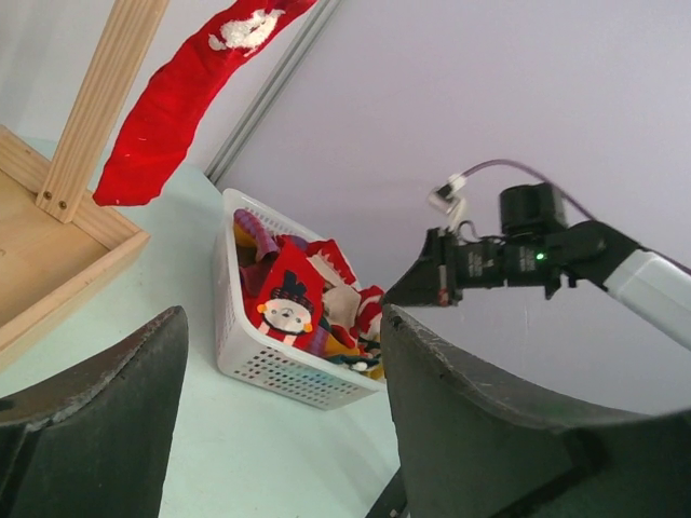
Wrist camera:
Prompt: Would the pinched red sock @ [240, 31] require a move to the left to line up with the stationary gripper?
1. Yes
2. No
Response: 2

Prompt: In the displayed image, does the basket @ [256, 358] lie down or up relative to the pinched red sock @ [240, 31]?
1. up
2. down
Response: 2

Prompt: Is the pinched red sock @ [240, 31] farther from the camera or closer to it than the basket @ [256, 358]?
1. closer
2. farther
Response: 1

